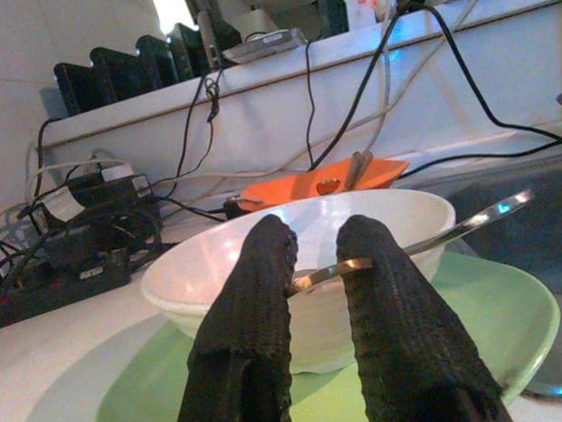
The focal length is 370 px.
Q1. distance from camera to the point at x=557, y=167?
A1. 0.452 m

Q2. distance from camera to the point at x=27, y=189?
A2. 0.659 m

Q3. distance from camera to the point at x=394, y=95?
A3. 0.534 m

